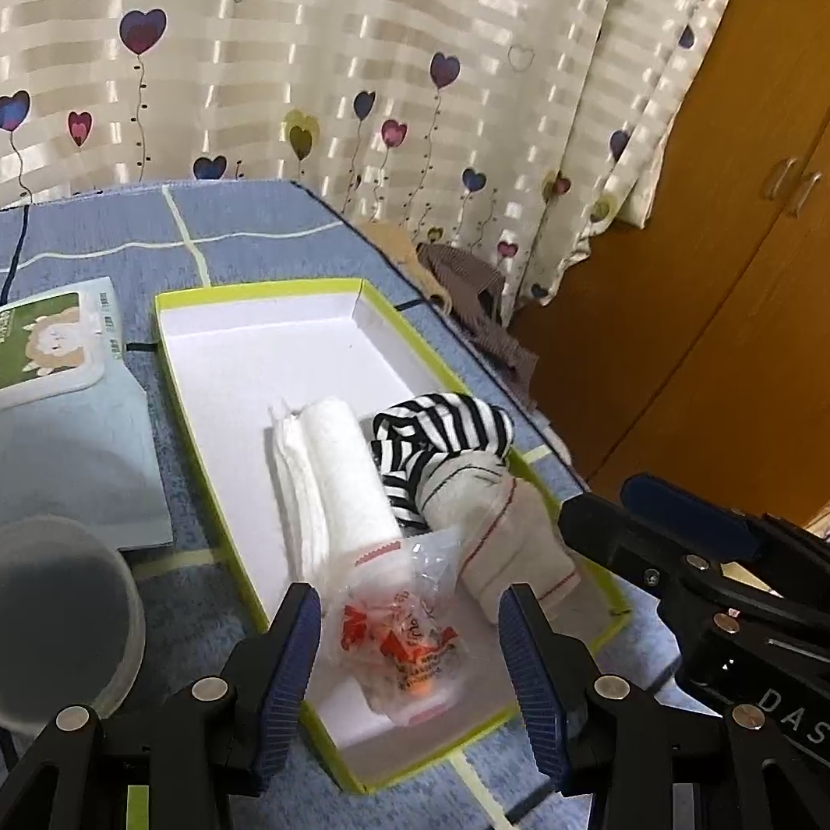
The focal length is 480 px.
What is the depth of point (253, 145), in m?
0.52
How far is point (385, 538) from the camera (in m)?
0.20
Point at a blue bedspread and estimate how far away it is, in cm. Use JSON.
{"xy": [228, 234], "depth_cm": 39.0}
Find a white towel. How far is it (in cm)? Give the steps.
Position in the image: (501, 516)
Opposite edges: (461, 556), (545, 506)
Apparent span = √((545 - 461)² + (556 - 506)²) = 98 px
Physical span ≈ 4.3 cm
Depth = focal length · physical span / apparent span = 480 · 4.3 / 98 = 21.1 cm
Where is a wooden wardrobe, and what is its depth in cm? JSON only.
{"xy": [739, 351], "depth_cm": 70.5}
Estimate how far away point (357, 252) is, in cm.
40.4
